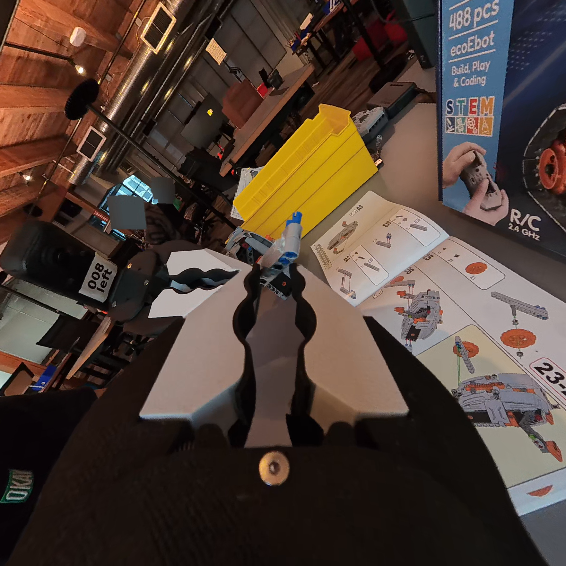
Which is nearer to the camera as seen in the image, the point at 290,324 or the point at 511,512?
the point at 511,512

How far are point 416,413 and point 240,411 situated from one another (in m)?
0.046

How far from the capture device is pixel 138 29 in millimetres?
5022

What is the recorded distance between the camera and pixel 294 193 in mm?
426

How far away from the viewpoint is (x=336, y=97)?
379.1 centimetres

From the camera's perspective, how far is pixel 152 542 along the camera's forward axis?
0.132 feet

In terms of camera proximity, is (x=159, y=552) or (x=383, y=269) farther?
(x=383, y=269)

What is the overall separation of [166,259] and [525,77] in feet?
0.893

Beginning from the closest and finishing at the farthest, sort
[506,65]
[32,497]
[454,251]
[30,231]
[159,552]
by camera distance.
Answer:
[159,552]
[506,65]
[30,231]
[454,251]
[32,497]

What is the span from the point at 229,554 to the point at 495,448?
0.182 meters

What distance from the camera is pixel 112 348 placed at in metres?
2.764

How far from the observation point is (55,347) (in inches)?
105.70

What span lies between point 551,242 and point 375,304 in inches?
5.20

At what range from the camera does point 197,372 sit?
0.240 feet

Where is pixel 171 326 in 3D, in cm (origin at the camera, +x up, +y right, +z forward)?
(-1.6, -3.9, 9.0)

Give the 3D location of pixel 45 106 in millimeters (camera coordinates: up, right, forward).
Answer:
(2793, -3785, 4116)

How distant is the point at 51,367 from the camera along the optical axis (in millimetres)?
3341

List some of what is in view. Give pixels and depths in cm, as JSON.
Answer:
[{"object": "yellow bin", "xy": [304, 180], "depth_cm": 41.6}]
